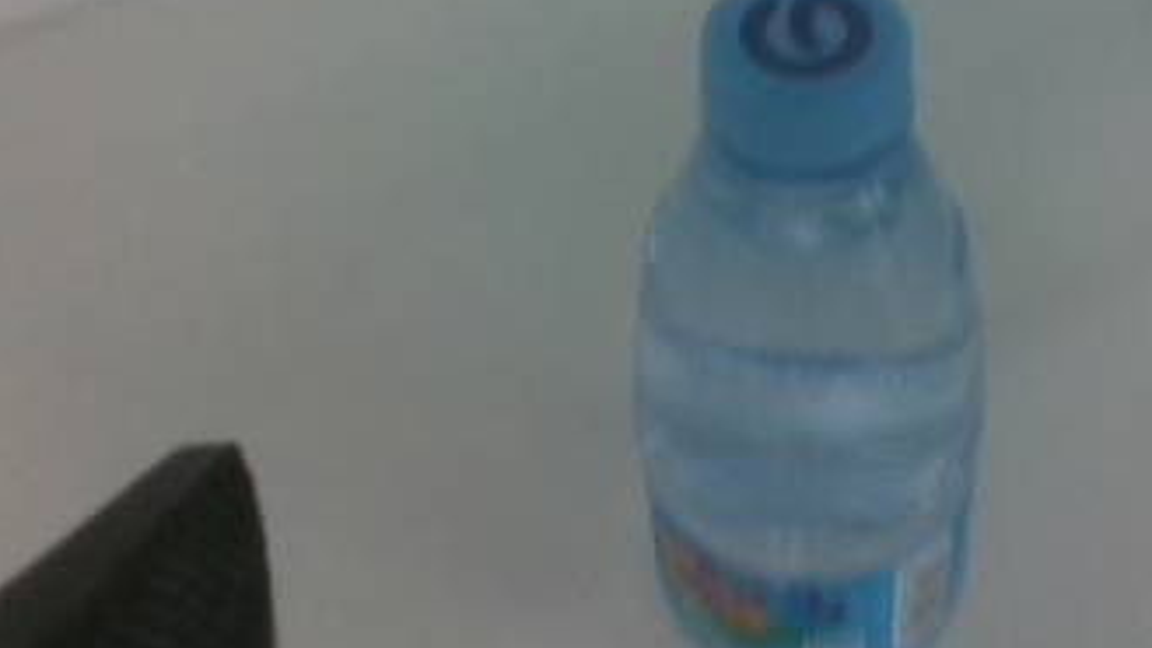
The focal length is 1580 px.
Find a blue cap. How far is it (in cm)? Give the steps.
Pixel: (807, 36)
Edge pixels: (702, 71), (908, 71)
Apparent size = 908 - 702 = 206 px
True size ~ 3.0 cm
Distance = focal length * true size / apparent size = 1580 * 3.0 / 206 = 23.0 cm
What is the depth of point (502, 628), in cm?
34.4
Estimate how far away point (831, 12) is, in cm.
23.3
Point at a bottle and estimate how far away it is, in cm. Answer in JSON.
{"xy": [807, 352], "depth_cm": 24.4}
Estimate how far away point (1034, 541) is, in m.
0.352
